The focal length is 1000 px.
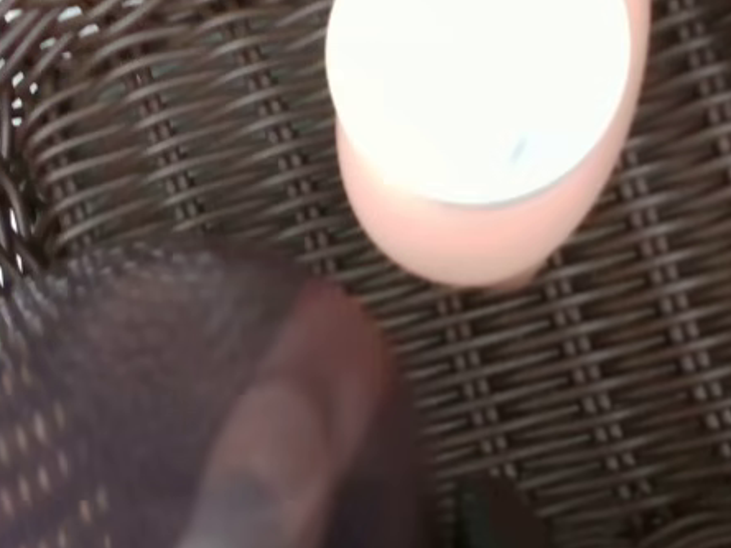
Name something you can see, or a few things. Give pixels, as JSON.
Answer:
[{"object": "translucent purple cup", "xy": [104, 445]}, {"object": "pink bottle", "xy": [484, 65]}]

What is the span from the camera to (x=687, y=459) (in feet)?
0.629

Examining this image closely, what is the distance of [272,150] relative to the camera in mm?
209

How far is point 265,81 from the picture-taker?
211mm

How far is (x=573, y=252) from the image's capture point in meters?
0.197

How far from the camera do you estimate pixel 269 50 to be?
21.1cm

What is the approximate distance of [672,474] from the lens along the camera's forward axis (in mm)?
192

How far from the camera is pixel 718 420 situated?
0.627 feet

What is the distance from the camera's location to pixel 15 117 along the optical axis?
0.718ft

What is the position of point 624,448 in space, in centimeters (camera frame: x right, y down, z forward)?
(5.0, 3.4, 19.4)
